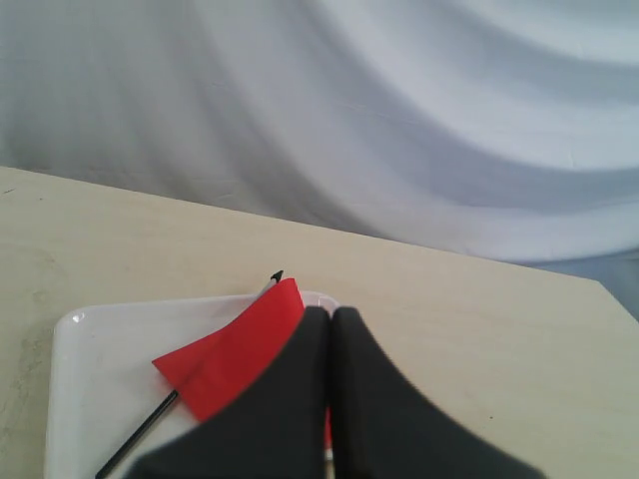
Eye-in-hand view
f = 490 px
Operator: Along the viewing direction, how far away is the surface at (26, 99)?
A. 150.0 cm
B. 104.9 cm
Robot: B
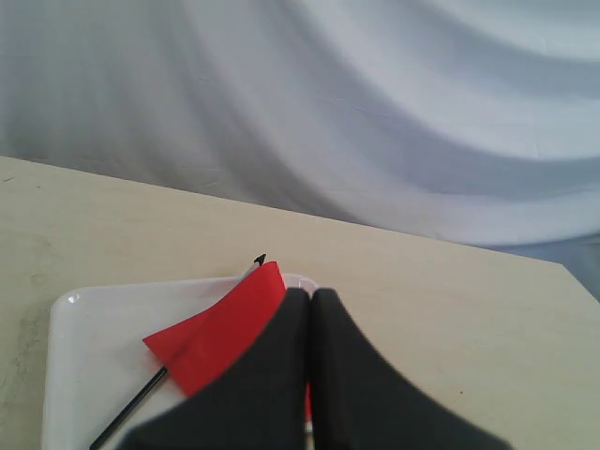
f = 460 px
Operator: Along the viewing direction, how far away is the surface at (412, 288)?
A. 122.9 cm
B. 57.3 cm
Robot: B
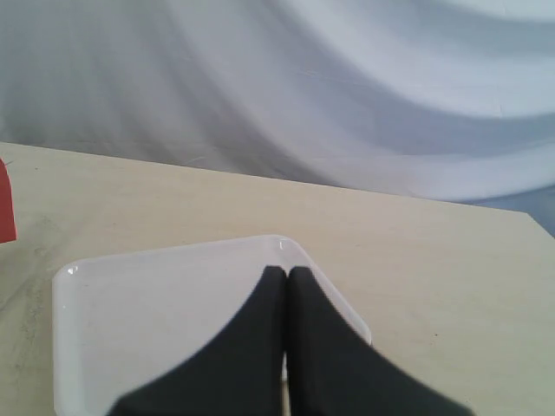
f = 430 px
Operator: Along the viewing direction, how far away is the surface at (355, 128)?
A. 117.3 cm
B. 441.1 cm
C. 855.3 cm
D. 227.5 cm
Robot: A
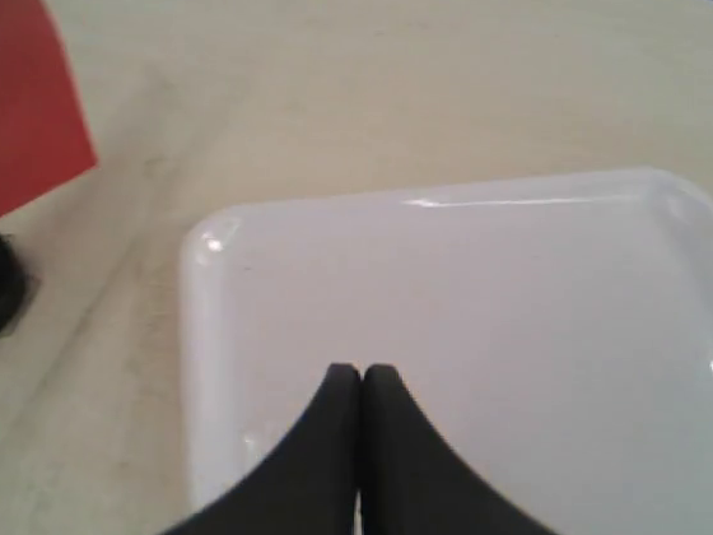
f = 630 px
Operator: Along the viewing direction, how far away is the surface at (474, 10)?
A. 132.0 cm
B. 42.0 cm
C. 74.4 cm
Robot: B
